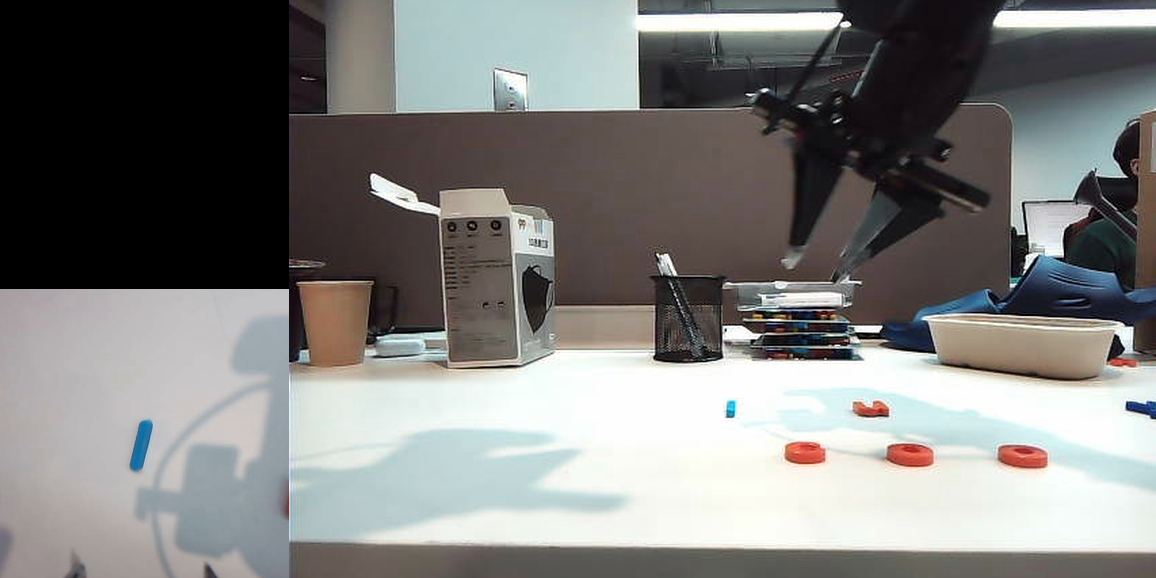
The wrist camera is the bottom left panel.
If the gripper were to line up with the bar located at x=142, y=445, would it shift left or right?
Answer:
Hmm, left.
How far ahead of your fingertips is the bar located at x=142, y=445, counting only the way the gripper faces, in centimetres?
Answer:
11.4cm more.
